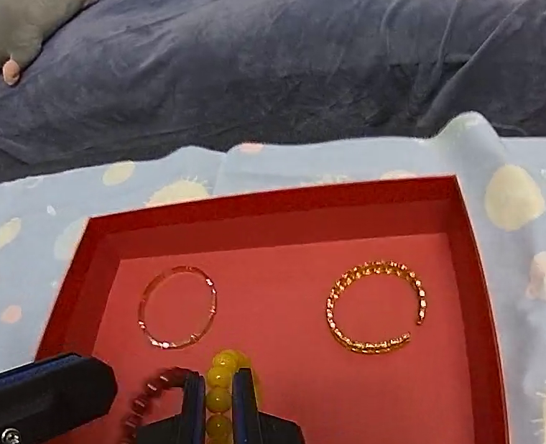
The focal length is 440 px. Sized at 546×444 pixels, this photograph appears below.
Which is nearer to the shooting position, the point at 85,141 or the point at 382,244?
the point at 382,244

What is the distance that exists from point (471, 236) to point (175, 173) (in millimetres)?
251

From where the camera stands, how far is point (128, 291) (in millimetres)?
300

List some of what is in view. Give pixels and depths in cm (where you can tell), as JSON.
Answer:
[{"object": "yellow bead bracelet", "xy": [218, 405]}, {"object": "twisted open gold bangle", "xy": [376, 306]}, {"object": "thin gold bangle", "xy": [179, 306]}, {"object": "dark red bead bracelet", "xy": [146, 398]}, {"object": "red tray", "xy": [491, 333], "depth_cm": 17.5}]

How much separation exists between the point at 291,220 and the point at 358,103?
555 mm

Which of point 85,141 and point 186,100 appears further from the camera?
point 85,141

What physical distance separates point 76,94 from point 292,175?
2.273ft

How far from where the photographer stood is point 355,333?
0.242 metres

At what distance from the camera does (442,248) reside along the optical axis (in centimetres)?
26.6

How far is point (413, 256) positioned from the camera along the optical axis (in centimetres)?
26.7

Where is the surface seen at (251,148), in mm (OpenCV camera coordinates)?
(-18, -62, 373)

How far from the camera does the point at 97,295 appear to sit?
0.287 meters

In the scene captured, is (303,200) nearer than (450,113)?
Yes

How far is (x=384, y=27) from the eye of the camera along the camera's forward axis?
26.61 inches

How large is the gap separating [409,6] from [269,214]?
22.60 inches

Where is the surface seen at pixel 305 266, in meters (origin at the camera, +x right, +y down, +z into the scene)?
(0.021, 0.028, 0.282)

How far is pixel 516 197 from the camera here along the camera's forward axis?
25.6 cm

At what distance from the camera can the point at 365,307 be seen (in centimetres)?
25.2
